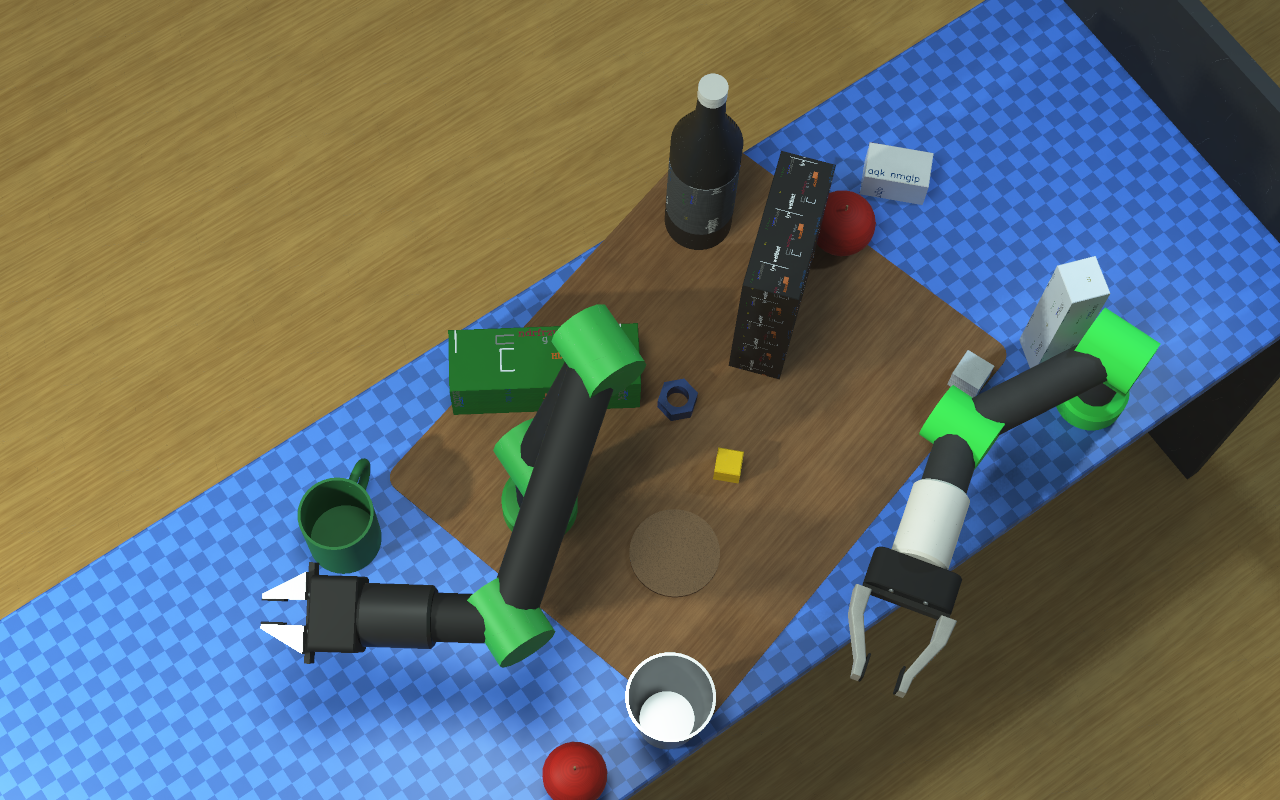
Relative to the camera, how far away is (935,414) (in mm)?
1966

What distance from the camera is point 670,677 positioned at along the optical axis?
6.811 ft

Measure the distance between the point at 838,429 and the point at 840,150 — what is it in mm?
342

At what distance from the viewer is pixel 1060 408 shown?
2.225m

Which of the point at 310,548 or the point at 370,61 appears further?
the point at 370,61

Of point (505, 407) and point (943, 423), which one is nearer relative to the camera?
point (943, 423)

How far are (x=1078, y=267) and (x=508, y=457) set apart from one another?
0.611 m

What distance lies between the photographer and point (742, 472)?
7.226ft

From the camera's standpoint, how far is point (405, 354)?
9.512ft

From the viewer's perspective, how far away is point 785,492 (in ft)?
7.203

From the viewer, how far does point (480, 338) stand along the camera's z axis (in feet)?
7.126

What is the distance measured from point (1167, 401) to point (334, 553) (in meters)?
0.919

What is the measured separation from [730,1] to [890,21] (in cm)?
24.5

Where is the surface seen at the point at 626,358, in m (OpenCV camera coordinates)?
(-0.012, -0.037, 1.844)

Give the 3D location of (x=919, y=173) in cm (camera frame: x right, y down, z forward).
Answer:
(31.3, -25.3, 228.6)

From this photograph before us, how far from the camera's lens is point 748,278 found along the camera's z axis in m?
2.044

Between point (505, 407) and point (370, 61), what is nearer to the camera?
point (505, 407)
